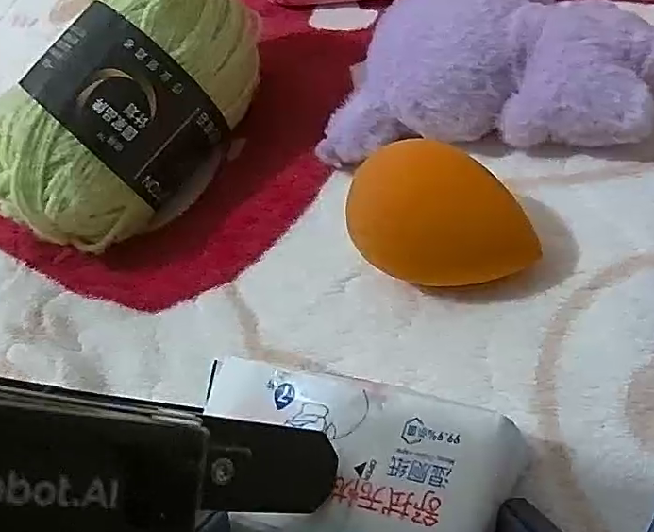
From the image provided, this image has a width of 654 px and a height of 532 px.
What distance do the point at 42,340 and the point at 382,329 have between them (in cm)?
12.3

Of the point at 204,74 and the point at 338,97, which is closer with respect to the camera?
the point at 204,74

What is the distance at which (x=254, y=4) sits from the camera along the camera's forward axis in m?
0.330

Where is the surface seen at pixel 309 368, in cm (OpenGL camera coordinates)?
(-0.5, -2.8, -19.2)

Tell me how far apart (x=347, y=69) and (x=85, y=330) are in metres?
0.140

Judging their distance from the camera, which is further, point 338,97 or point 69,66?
point 338,97

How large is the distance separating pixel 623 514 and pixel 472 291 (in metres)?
0.073

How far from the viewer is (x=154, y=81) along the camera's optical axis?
231 mm

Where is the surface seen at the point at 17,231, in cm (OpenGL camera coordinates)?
(-13.2, 1.8, -28.1)

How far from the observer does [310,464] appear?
11.8 cm

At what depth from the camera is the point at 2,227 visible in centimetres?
28.8

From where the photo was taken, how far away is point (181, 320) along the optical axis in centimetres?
22.2

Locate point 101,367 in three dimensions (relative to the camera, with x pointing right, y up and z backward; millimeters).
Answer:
(-73, -31, -219)

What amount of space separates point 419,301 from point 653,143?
8.8cm

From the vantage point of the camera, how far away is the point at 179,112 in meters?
0.239

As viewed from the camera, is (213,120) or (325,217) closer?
(325,217)

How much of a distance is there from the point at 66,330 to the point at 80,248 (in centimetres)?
3.3

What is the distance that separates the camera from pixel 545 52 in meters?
0.197

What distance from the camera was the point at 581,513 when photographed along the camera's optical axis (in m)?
0.140

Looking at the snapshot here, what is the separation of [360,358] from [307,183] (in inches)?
3.01

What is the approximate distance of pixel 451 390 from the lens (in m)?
0.171
